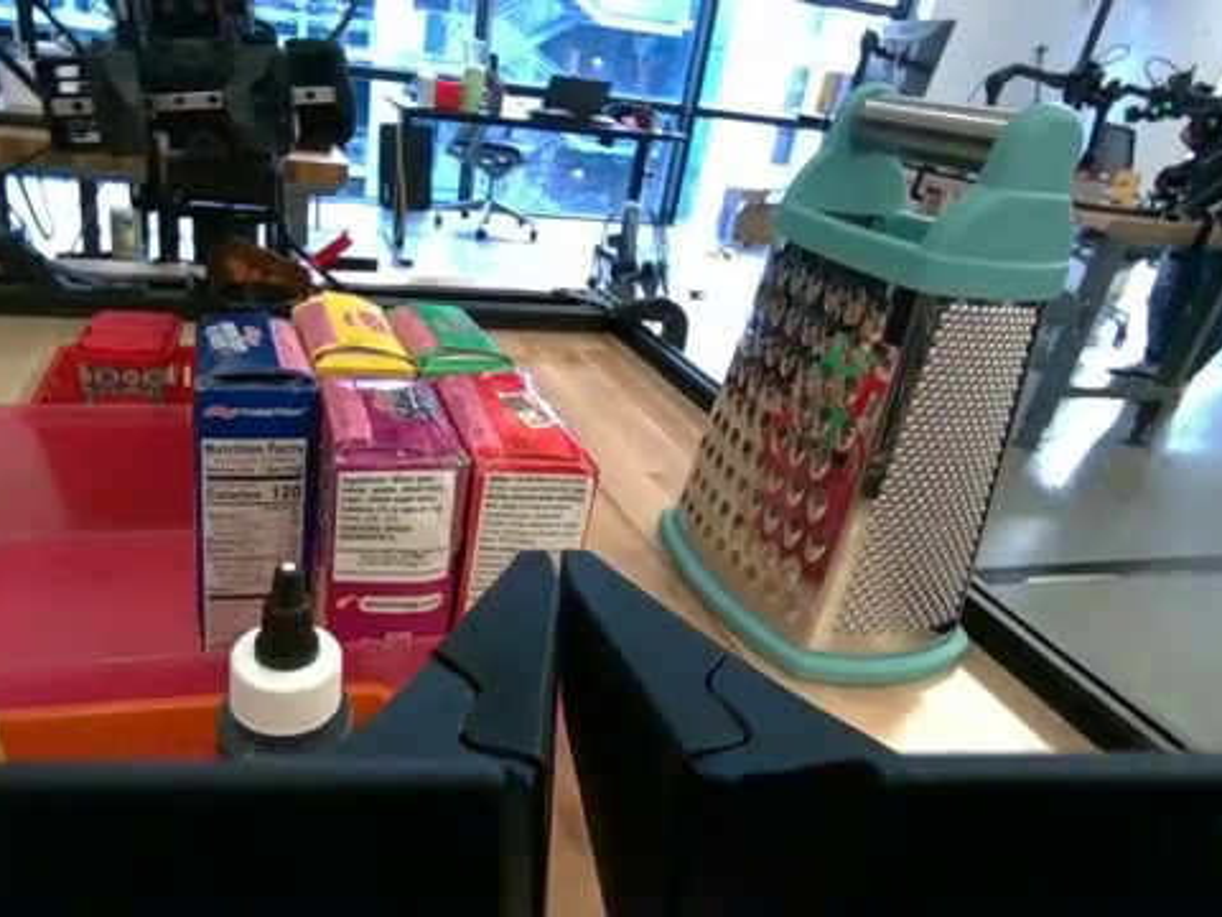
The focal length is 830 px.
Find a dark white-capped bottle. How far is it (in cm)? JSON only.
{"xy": [286, 709], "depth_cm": 19.4}
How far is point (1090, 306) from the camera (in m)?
3.052
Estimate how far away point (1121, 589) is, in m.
2.212
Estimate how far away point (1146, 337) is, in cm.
330.8
